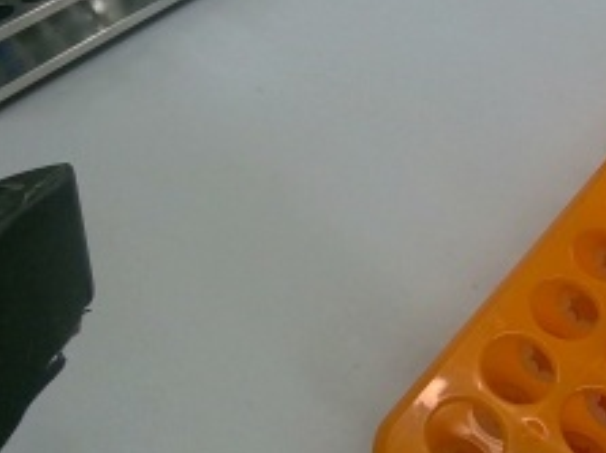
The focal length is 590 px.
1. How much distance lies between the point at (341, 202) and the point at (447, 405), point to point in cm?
12.2 centimetres
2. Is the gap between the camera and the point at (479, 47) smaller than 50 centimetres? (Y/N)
Y
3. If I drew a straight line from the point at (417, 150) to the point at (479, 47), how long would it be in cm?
8.4 centimetres
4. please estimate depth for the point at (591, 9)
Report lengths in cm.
31.2 centimetres
